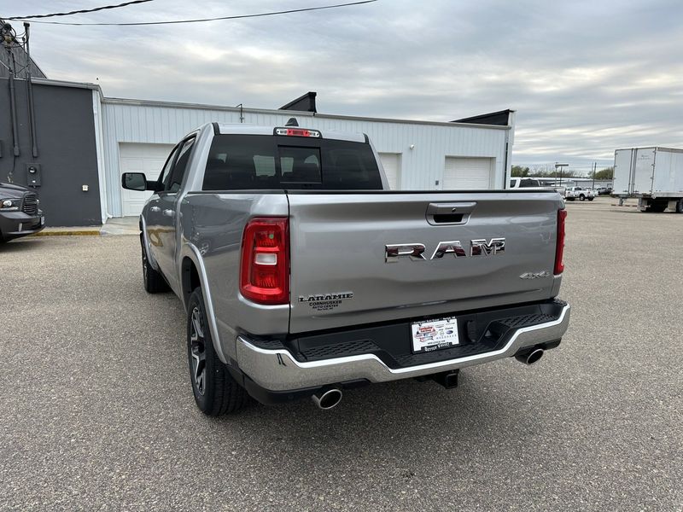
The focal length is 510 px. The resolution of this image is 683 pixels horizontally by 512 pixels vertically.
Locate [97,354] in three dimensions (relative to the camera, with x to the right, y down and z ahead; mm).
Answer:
(-2075, 840, 4316)

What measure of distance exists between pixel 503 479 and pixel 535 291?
1104 millimetres

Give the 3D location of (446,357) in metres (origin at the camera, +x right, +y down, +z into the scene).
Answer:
(0.56, 0.54, 2.69)

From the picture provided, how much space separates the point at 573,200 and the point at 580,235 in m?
37.0

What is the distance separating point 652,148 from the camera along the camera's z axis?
26.4 m

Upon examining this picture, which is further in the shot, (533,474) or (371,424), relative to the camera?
(371,424)

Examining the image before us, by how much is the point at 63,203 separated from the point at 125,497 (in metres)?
14.0

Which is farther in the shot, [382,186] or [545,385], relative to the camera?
[382,186]

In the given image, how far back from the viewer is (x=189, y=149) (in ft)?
14.5

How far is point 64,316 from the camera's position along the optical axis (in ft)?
18.0

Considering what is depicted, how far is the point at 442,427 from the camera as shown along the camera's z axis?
3146 mm

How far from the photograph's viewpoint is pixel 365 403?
3457mm

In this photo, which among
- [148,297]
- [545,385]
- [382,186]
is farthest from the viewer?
[148,297]

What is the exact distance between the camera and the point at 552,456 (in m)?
2.82

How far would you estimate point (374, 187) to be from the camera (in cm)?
466

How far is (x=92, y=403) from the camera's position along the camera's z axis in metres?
3.39

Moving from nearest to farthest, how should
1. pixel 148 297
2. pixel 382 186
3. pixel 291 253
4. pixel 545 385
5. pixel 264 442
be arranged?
1. pixel 291 253
2. pixel 264 442
3. pixel 545 385
4. pixel 382 186
5. pixel 148 297

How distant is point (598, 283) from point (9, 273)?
29.4ft

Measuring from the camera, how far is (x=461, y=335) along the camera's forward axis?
9.34 feet

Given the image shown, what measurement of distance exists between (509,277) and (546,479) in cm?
108

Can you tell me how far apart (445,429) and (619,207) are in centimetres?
3596

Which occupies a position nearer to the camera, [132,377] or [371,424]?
[371,424]

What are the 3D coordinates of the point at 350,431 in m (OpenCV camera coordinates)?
(0.05, 1.07, 3.09)
